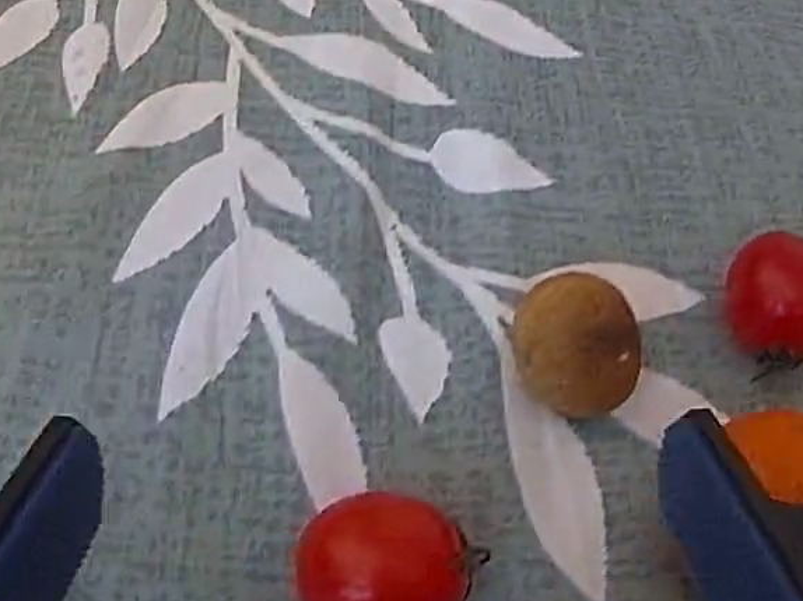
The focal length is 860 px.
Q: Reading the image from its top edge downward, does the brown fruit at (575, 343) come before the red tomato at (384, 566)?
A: yes
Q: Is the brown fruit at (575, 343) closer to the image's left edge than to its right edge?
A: no
